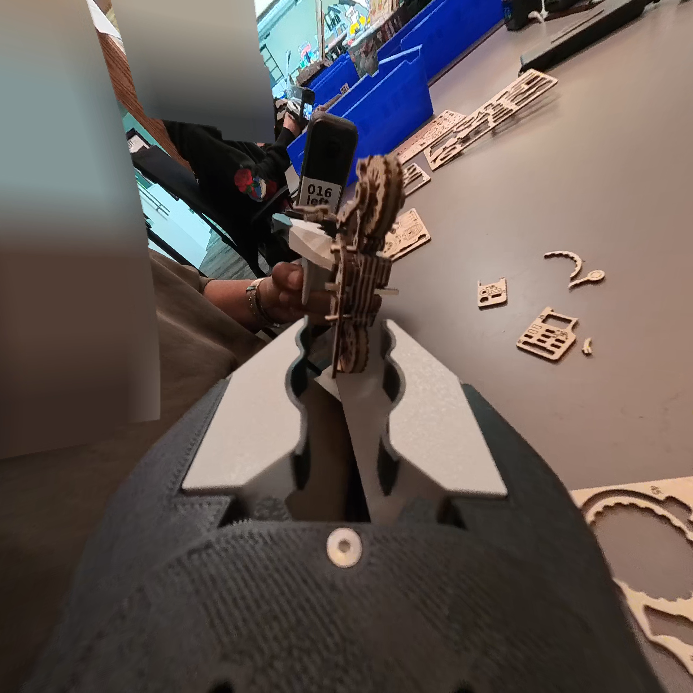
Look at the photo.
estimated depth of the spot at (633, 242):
21 cm
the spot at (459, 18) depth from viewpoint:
67 cm
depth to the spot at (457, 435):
8 cm
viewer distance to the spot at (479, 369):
22 cm
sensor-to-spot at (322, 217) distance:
26 cm
